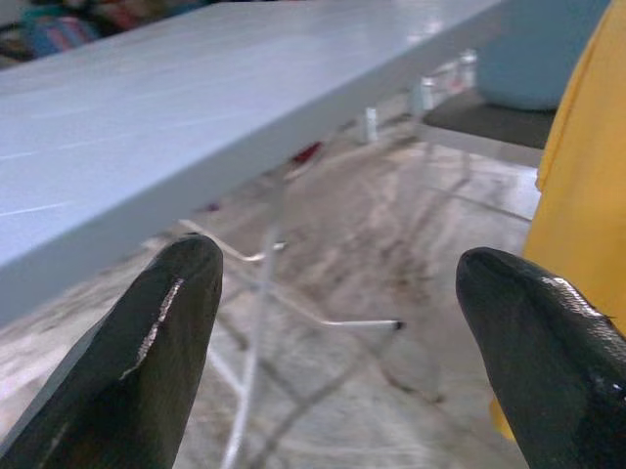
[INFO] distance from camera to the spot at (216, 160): 12.3 in
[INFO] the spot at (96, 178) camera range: 12.2 in
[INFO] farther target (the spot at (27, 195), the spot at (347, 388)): the spot at (347, 388)
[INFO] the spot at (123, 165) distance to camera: 12.6 in
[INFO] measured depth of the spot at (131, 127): 15.1 in
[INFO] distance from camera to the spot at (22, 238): 10.4 in
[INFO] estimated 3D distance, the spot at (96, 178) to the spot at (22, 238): 2.7 in
